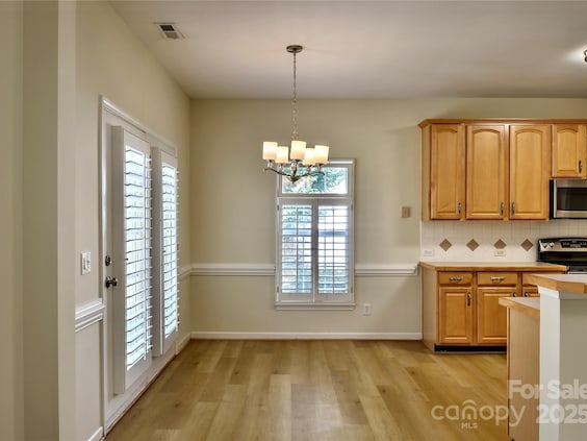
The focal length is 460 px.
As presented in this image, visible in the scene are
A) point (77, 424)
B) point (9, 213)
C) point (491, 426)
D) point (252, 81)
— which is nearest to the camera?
point (9, 213)

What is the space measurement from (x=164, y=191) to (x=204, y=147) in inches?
61.2

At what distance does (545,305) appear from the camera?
2.26 meters

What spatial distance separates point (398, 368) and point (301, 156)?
2.27 meters

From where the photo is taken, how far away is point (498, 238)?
17.8 ft

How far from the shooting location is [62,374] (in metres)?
2.09

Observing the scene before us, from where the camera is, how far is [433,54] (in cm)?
396

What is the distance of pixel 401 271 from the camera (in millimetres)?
5420

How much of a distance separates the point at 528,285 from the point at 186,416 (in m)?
3.67

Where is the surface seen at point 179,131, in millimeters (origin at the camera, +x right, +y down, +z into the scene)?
(-1217, -944, 4869)

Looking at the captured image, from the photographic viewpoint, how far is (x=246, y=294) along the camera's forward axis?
5.44m

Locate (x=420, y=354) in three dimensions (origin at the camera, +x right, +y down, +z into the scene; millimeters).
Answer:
(1337, 1409, 4856)

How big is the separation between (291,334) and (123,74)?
11.3 feet

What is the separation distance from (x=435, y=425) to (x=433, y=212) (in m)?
2.51

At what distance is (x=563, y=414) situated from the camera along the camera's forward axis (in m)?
2.19

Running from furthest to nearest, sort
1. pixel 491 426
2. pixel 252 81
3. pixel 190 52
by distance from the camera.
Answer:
1. pixel 252 81
2. pixel 190 52
3. pixel 491 426

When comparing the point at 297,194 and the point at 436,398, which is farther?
the point at 297,194

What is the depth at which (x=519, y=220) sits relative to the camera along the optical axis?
16.7 feet

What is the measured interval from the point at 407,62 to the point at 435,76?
591mm

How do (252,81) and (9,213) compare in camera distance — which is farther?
(252,81)

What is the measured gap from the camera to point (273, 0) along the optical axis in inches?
115

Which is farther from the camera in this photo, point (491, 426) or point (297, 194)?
point (297, 194)

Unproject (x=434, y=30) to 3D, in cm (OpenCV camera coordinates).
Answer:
(104, -140, 343)
